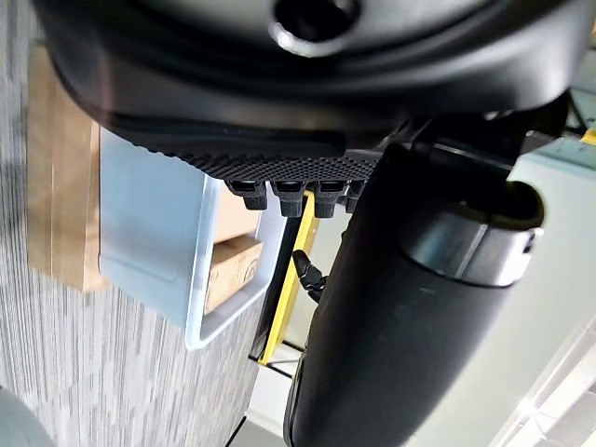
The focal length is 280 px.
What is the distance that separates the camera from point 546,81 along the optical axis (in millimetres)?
42

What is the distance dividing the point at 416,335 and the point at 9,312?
105.7 centimetres

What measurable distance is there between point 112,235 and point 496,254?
81.6 centimetres

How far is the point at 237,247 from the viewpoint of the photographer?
83.4 centimetres

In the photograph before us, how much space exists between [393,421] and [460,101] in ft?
0.26

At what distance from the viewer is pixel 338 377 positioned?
75 mm

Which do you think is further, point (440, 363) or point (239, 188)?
point (239, 188)

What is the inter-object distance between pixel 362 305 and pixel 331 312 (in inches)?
0.46

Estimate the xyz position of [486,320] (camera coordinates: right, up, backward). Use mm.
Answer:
(38, -18, -61)

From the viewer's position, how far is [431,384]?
6.9 cm

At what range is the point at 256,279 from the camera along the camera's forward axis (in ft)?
3.14

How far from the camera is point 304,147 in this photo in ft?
0.19

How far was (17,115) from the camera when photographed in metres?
0.61

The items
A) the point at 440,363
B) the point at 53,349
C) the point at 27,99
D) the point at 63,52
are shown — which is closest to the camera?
the point at 63,52

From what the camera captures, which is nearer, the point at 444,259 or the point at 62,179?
the point at 444,259

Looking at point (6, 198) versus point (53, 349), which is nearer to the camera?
point (6, 198)

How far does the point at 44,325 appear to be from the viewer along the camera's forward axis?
81.7cm

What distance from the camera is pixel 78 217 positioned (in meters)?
0.65

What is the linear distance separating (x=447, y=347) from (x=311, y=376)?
1.55 inches

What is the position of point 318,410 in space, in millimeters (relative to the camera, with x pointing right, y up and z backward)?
(3, -51, -83)

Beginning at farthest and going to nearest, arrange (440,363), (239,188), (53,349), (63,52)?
1. (53,349)
2. (239,188)
3. (440,363)
4. (63,52)

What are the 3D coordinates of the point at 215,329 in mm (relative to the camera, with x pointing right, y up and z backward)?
(-233, -229, -694)

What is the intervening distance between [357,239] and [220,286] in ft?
2.42
